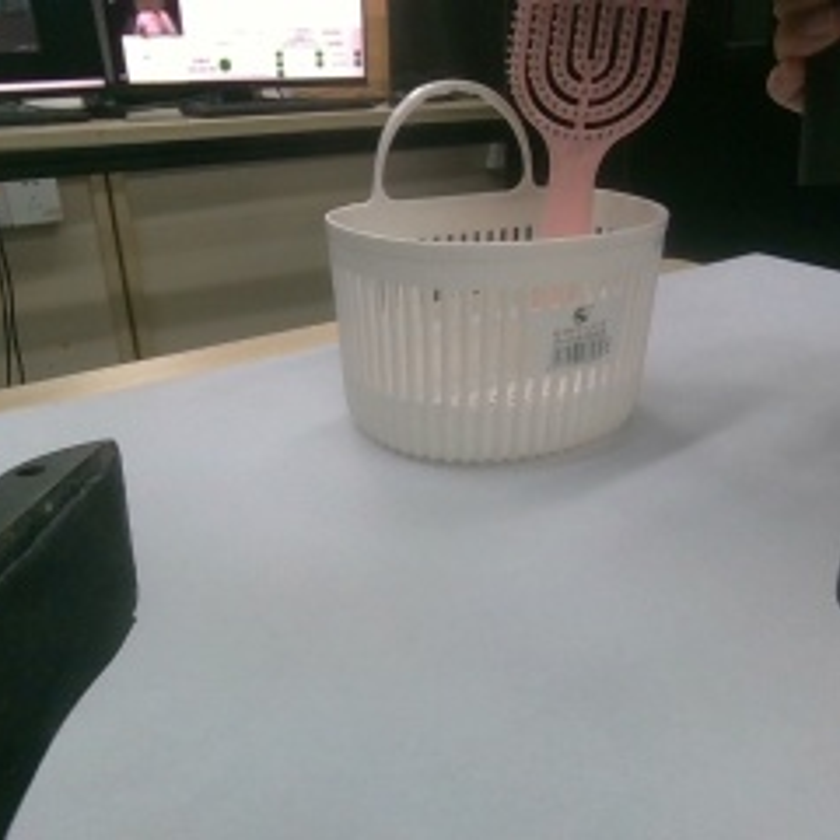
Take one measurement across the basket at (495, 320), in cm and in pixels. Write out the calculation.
Real size ≈ 14.4 cm
Opposite edges: (331, 251), (653, 303)
Size in the image = √((653 - 331)² + (303 - 251)²) = 326 px
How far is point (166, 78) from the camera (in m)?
1.66
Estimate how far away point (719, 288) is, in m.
0.58
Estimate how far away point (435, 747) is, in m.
0.20
